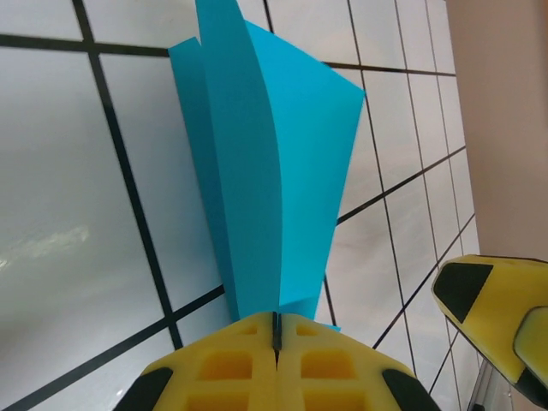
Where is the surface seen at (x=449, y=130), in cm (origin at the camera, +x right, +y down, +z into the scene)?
(22.7, -9.8, 43.0)

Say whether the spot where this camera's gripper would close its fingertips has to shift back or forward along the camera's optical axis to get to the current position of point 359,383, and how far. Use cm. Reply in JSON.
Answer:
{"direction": "back", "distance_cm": 3.4}

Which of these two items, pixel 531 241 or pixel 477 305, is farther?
pixel 531 241

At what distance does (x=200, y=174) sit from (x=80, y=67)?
56 mm

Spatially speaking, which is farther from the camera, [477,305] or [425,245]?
[425,245]

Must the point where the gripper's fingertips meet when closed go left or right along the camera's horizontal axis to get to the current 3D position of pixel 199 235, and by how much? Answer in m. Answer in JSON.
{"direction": "left", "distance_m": 0.032}

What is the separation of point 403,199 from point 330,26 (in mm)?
158

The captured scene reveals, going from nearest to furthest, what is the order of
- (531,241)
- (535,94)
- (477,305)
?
1. (477,305)
2. (535,94)
3. (531,241)

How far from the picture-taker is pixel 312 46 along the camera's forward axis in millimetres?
210

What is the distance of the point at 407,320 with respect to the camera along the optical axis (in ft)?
0.956

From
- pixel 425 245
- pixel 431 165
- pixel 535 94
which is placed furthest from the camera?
pixel 535 94

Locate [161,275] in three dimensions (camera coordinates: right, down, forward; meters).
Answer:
(-0.042, 0.025, 0.127)

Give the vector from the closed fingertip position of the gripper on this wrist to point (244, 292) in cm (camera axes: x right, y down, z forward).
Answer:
(-1.2, -0.2, 3.5)

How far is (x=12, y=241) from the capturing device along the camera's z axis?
3.71 inches

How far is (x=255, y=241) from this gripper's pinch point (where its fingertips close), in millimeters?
32

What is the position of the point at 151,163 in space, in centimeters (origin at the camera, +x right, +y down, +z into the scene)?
(-4.5, -1.6, 12.7)

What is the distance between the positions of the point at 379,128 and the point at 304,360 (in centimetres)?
24.1

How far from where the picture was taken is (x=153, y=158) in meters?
0.128

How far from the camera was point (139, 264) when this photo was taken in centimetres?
12.1

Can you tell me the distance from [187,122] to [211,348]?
0.096 meters

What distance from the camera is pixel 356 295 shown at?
231 millimetres

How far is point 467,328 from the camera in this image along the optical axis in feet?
0.485

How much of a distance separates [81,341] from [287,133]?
0.093 m

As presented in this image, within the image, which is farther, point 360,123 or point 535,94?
point 535,94

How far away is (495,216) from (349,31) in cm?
44.6

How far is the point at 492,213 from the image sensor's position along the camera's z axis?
0.543 m

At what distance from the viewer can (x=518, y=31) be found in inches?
18.49
